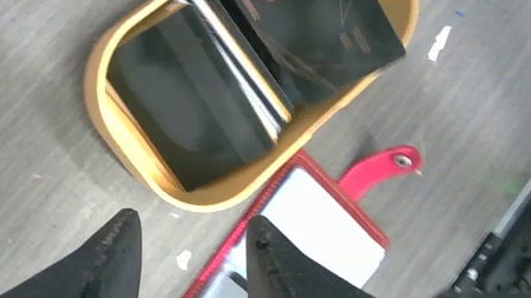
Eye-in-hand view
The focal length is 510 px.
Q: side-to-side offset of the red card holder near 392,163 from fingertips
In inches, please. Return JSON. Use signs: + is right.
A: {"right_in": 4.9}
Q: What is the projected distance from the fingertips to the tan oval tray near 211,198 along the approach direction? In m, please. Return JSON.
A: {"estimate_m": 0.065}
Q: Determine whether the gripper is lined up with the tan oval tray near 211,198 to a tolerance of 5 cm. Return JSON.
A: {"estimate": false}
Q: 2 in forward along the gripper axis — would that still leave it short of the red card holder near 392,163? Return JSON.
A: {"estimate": true}
